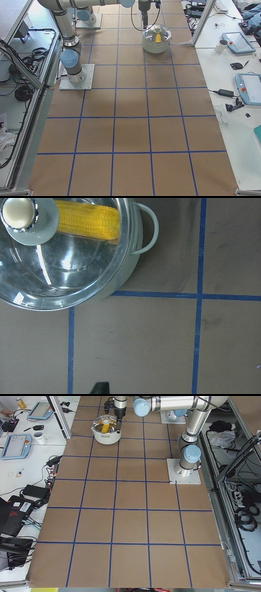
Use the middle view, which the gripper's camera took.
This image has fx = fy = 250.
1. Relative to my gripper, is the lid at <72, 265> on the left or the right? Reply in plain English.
To center on the lid at <72, 265>, the arm must translate left.
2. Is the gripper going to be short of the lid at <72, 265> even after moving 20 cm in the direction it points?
Yes
